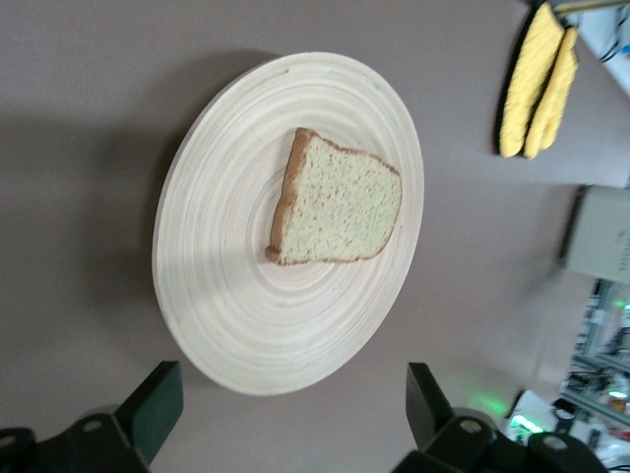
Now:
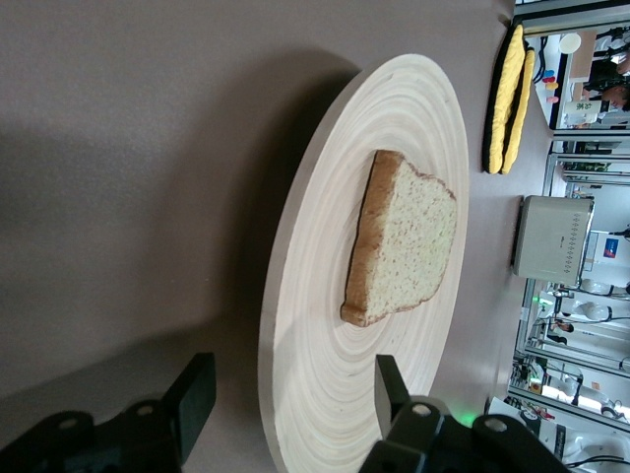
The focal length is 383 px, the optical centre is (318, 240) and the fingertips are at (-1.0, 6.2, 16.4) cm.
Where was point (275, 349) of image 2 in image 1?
[166, 265]
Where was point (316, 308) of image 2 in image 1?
[232, 245]
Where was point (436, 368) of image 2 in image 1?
[383, 322]
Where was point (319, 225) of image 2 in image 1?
[227, 181]
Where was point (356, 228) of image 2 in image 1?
[281, 188]
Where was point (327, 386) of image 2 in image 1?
[247, 307]
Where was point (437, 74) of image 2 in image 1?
[354, 65]
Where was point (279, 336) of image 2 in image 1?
[172, 257]
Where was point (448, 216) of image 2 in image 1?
[389, 188]
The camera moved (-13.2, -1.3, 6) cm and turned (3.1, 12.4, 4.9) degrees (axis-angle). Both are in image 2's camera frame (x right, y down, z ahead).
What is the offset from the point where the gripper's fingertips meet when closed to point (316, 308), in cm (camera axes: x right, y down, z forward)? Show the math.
Same point in image 1: (232, 245)
Lens distortion: small
With the camera's turn undone = (232, 245) rotated by (-3.1, -12.4, -4.9) degrees = (140, 279)
Disparity in x = 140 − 316 = -176 px
Pixels from centre = 140 − 318 = -178 px
Depth = (focal length × move right − pixels from centre × move ahead) / disparity = (383 × (-13.2) − (-178) × 6) / (-176) = (-5055.6 − (-1068)) / (-176) = -3987.6 / (-176) = 22.7 cm
Right of the camera = (x − centre x) × depth / focal length = (316 − 318) × 22.7 / 383 = -0.1 cm
Down from the camera = (y − centre y) × depth / focal length = (308 − 240) × 22.7 / 383 = 4.0 cm
Offset = (right, down, depth) − fingertips = (-0.1, 4.0, 22.7) − (-1.0, 6.2, 16.4) = (0.9, -2.2, 6.3) cm
Would closing now pinch that exact spot? no
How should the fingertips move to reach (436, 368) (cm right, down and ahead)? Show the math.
Same point in image 1: (383, 322)
Lens distortion: small
With the camera's turn undone = (383, 322) rotated by (-3.1, -12.4, -4.9) degrees = (307, 340)
Disparity in x = 307 − 436 = -129 px
Pixels from centre = 307 − 318 = -11 px
Depth = (focal length × move right − pixels from centre × move ahead) / disparity = (383 × (-13.2) − (-11) × 6) / (-129) = (-5055.6 − (-66)) / (-129) = -4989.6 / (-129) = 38.7 cm
Right of the camera ≈ 12.1 cm
Down from the camera ≈ 13.0 cm
Offset = (right, down, depth) − fingertips = (12.1, 13.0, 38.7) − (-1.0, 6.2, 16.4) = (13.1, 6.8, 22.3) cm
Would closing now pinch that exact spot? no
